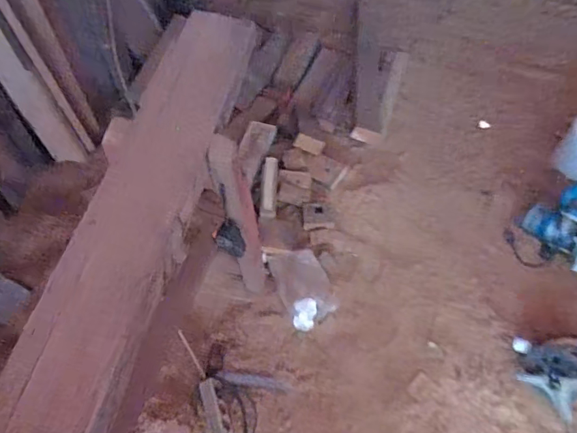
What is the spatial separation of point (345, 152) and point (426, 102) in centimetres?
50.2

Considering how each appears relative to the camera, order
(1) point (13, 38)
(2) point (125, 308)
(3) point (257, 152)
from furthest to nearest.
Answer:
1. (3) point (257, 152)
2. (1) point (13, 38)
3. (2) point (125, 308)

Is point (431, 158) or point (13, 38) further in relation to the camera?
point (431, 158)

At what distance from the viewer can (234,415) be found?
4.129ft

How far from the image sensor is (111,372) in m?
0.612

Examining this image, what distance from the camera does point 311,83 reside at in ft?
6.388

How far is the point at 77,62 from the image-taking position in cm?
155.6

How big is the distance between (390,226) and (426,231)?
0.120 meters

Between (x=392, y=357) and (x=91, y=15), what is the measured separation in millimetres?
1414

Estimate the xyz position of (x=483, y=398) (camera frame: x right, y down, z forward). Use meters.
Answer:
(0.535, 0.500, 1.325)

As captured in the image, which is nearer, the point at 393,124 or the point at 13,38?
the point at 13,38

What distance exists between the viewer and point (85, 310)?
66.7cm

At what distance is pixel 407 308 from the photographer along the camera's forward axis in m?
1.494

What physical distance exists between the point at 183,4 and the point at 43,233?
3.772 feet

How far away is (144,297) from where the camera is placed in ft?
2.237

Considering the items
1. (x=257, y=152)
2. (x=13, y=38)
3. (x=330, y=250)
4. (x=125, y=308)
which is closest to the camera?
(x=125, y=308)

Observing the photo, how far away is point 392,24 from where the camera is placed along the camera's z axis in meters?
2.427

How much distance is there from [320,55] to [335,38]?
14.6 centimetres

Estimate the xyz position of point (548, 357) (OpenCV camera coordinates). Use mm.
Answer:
(705, 382, 1318)

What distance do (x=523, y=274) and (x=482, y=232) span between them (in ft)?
0.591

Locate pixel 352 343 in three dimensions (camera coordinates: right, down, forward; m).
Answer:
(0.190, 0.380, 1.422)

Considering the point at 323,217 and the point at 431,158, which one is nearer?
the point at 323,217

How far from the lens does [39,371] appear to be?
0.616 m
